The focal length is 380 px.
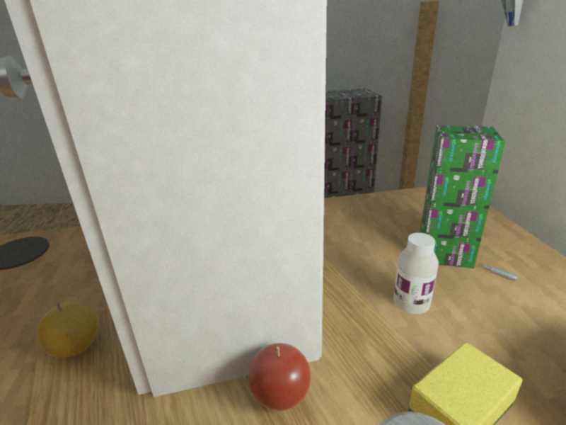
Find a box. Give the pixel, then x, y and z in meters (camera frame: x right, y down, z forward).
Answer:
(460, 190), at (0.236, -0.029, 0.498)

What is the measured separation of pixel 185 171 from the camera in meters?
0.282

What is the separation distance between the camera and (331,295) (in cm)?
50.7

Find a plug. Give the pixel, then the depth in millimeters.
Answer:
(501, 273), 525 millimeters

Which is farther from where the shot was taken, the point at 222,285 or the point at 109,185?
the point at 222,285

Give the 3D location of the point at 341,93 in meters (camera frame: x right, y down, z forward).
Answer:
(0.370, -0.752, 2.382)

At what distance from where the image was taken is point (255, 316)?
1.195 feet

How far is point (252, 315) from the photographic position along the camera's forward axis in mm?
362

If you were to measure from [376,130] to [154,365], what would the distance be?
2.246m

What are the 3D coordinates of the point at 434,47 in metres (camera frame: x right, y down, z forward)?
(0.974, -1.061, 2.420)

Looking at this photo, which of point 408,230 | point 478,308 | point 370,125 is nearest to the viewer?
point 478,308

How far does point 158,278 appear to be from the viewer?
31.9 centimetres

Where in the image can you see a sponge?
(465, 389)

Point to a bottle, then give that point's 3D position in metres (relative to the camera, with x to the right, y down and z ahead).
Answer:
(416, 275), at (0.158, 0.074, 0.445)

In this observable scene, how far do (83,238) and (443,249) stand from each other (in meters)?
0.600

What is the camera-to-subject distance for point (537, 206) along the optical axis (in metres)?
0.653

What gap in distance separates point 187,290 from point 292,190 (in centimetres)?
12.8

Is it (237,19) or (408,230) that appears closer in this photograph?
(237,19)

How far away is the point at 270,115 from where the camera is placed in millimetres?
278

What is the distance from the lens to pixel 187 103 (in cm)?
26.1

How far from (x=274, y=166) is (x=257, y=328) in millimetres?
169
